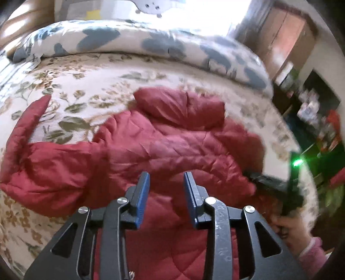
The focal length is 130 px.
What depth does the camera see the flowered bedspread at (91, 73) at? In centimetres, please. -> Roughly 39 cm.
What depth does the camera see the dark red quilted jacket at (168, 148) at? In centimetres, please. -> Roughly 19 cm.
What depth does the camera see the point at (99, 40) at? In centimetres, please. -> Roughly 45 cm.
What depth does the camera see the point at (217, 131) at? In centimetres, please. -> Roughly 34 cm.
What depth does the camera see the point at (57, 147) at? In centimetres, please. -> Roughly 15 cm.
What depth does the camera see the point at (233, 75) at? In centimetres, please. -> Roughly 71 cm.
